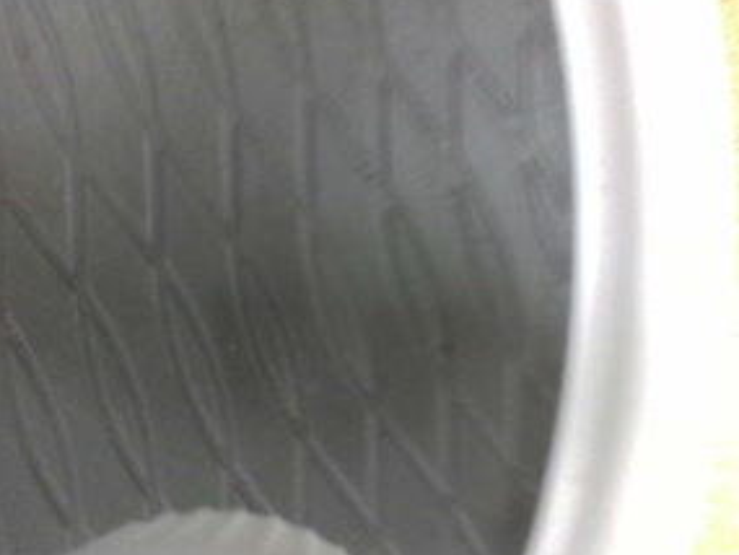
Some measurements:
Query: Is the point at x=377, y=486 more distant from the camera than 0.16 meters? Return a boolean.
Result: false
Query: Guess how far the point at x=683, y=289 is from the lens. In m, please. Tell me briefly.
Result: Around 0.099 meters.
Query: Depth to the point at x=483, y=283, please. In m, please. Tell me briefly.
Result: Estimated at 0.106 meters.
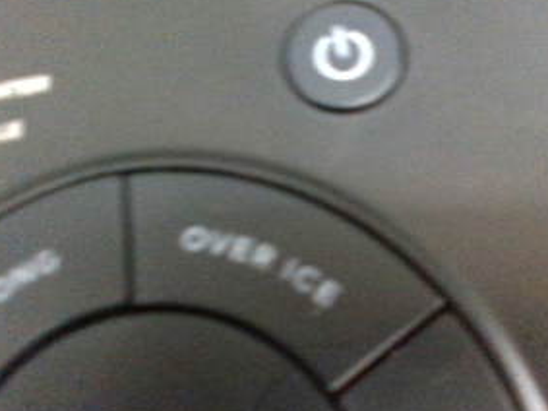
Query: Is the point at x=243, y=53 more distant from the camera than 0.03 meters? Return a boolean.
Result: true
Query: Guess how far the point at x=318, y=41 is from the lens. In m, please. Tell me briefly.
Result: Around 0.061 meters.
Query: Depth to the point at x=10, y=51, please. In m, please. Tell me briefly.
Result: Estimated at 0.066 meters.
